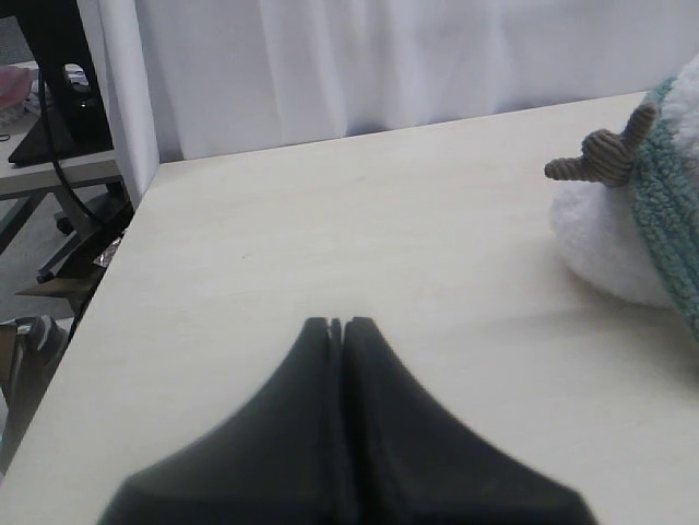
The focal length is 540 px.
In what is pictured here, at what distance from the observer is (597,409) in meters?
0.311

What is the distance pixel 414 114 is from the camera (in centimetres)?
66.8

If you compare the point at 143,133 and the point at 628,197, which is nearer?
the point at 628,197

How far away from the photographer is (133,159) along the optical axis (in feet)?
1.999

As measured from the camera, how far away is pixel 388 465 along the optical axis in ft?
0.204

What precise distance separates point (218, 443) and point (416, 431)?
2.6cm

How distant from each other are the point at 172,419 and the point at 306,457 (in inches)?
12.42

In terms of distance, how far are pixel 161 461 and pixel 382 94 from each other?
0.473m

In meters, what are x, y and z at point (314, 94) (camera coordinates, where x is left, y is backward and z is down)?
(0.039, -0.637, -0.170)

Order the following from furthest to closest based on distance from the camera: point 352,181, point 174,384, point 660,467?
point 352,181
point 174,384
point 660,467

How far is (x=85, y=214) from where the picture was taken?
0.811 meters

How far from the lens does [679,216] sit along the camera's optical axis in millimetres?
291

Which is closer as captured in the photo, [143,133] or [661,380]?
[661,380]

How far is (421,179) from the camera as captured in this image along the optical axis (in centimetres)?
56.3

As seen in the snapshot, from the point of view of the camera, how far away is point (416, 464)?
63 millimetres

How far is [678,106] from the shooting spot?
0.296 meters

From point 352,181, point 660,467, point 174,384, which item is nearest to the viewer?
point 660,467

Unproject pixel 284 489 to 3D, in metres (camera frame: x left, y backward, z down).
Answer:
(0.006, -0.054, 0.025)

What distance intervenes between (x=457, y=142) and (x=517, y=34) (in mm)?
146

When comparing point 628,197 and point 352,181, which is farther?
point 352,181

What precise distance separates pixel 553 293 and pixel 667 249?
107 mm

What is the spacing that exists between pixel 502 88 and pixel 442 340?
41.4cm

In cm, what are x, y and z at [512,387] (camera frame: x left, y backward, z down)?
(-10.1, -33.1, 9.1)
